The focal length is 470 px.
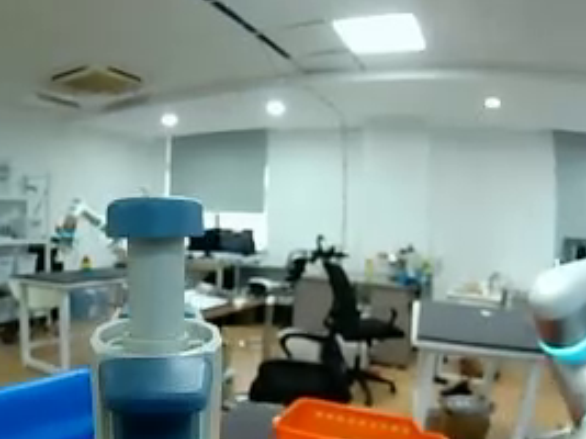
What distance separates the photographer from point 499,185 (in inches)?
201.43

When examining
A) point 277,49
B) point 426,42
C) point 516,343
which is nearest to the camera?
point 516,343

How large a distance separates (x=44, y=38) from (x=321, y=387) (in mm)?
3120

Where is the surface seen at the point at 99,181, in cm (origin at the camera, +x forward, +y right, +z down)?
(570.2, -248.0, -54.1)

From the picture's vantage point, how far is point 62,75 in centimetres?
392.7

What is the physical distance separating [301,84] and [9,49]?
2616mm

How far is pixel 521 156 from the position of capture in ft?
16.55

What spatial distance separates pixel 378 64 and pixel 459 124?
1795 mm

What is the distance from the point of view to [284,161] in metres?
6.01

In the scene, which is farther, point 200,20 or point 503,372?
point 503,372

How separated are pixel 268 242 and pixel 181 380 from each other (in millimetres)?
5960

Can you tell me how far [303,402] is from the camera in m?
0.82

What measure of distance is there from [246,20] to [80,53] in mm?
1458

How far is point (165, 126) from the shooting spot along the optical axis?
589.5 centimetres

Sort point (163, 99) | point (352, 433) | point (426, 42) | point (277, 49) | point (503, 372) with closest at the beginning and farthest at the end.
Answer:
point (352, 433) → point (426, 42) → point (277, 49) → point (503, 372) → point (163, 99)

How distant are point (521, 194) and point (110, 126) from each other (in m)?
5.16

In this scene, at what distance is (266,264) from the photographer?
5978 mm

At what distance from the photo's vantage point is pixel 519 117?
467.9 centimetres

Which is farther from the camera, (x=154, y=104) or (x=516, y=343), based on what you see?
(x=154, y=104)

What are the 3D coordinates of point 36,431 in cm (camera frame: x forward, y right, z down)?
(30.1, -19.8, 16.9)

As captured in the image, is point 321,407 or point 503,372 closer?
point 321,407

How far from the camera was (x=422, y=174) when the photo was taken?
5326 mm

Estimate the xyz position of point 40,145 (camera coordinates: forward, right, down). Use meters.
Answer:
(4.923, -2.925, -0.956)
